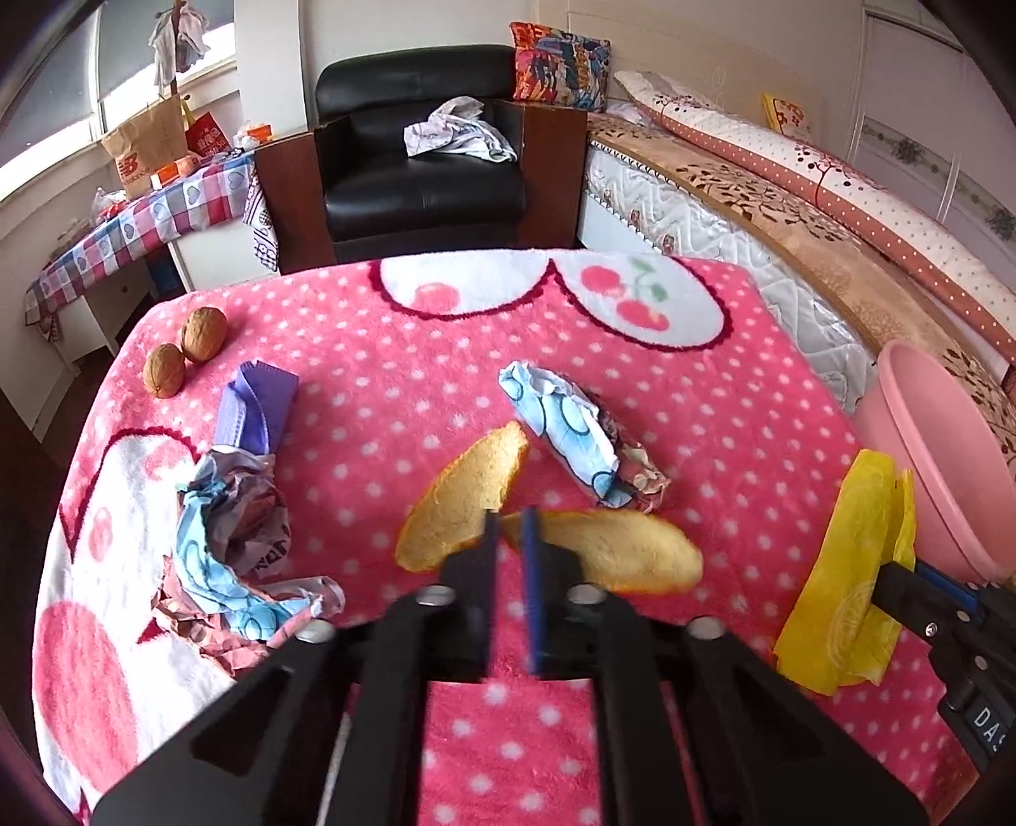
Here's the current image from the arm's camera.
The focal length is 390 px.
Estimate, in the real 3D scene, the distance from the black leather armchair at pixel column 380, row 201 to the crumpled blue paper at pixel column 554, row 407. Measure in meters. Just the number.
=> 0.986
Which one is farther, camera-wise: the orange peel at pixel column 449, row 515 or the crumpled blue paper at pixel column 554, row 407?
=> crumpled blue paper
